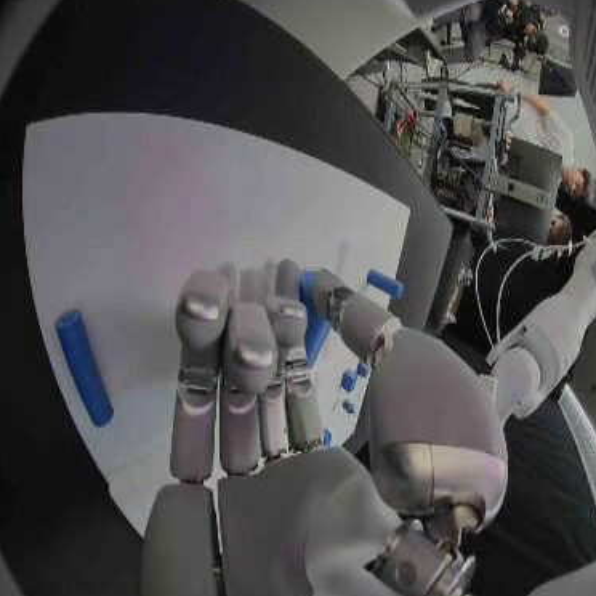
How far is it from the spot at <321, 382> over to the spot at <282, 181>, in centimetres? about 18.8 centimetres
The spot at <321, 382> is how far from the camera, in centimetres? about 25.3 centimetres
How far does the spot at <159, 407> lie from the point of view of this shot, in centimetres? about 12.4 centimetres
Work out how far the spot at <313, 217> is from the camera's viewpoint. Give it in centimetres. about 17.1 centimetres
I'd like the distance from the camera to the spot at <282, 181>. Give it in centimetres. about 14.3 centimetres
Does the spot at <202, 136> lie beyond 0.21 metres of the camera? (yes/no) no
